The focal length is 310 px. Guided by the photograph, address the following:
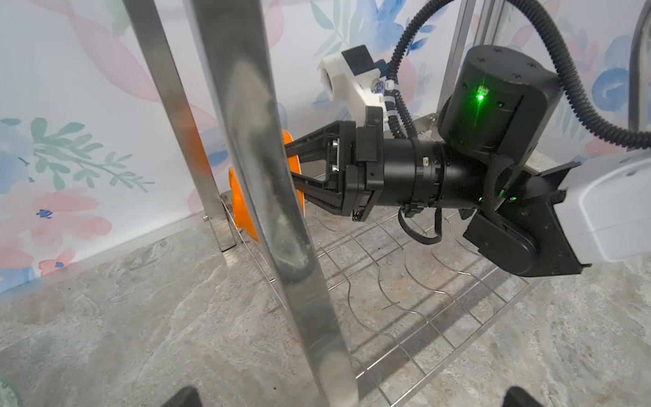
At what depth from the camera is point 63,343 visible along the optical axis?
0.338m

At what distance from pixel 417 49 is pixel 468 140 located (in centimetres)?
41.6

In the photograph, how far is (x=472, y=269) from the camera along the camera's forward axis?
1.228ft

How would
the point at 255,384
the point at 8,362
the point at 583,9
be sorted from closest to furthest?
the point at 255,384, the point at 8,362, the point at 583,9

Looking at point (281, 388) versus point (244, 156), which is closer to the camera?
point (244, 156)

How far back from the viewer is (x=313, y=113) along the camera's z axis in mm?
521

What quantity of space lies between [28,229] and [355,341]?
390 mm

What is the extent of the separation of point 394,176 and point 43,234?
417 millimetres

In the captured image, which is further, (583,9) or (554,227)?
(583,9)

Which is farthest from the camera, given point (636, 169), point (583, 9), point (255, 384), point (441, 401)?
point (583, 9)

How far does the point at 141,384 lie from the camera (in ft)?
0.993

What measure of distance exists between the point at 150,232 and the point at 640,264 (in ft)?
2.174

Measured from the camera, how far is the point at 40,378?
0.314 metres

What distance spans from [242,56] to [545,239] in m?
0.210

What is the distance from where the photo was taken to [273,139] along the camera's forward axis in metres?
0.120

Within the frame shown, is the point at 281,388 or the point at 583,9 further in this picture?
the point at 583,9

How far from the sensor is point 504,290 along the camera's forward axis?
350mm

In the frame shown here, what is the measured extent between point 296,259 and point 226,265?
0.940 ft

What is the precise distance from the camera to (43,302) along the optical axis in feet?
1.229

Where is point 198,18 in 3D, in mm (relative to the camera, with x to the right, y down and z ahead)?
(-34, -48, 94)

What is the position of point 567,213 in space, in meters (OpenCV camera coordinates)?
(0.153, 0.006, 0.183)

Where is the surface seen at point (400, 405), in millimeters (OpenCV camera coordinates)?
(69, 172, 270)

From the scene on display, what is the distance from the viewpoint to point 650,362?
28.0 cm
